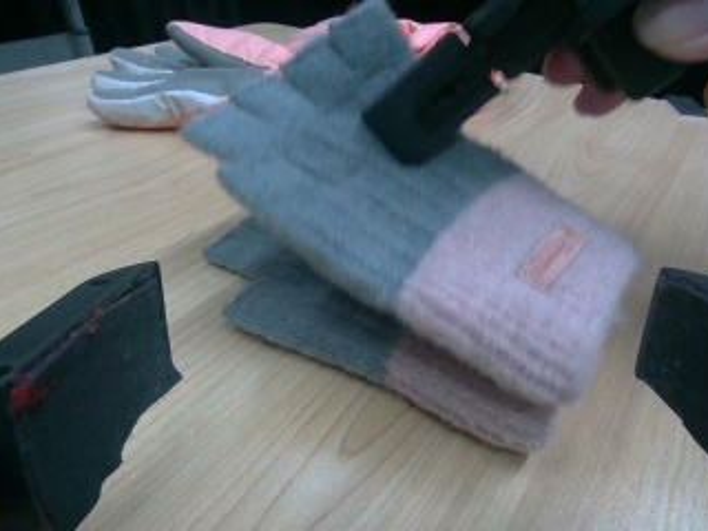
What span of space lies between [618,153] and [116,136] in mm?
339

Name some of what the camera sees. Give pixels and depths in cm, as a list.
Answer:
- held glove [421, 237]: 14.3 cm
- wooden table [9, 200]: 25.5 cm

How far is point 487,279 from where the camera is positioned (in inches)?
5.39

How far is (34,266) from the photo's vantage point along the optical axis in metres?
0.21

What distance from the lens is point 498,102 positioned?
0.40m

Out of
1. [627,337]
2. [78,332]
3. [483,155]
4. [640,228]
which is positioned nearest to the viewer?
[78,332]

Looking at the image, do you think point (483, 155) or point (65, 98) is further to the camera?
point (65, 98)

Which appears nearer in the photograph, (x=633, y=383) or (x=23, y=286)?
(x=633, y=383)

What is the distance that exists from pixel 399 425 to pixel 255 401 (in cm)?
4.7

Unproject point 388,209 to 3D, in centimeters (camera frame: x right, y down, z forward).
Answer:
(1.1, -1.7, 14.8)

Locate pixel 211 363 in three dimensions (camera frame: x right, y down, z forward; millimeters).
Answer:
(-50, 34, 167)

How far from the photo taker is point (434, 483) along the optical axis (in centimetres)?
13.4

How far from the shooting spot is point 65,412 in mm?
64

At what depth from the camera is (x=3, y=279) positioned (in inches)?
7.93

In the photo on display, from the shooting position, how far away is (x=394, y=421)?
15.0 cm

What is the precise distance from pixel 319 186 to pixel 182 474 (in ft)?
0.30

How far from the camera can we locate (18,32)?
1389 millimetres

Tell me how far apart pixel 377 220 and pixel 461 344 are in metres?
0.04
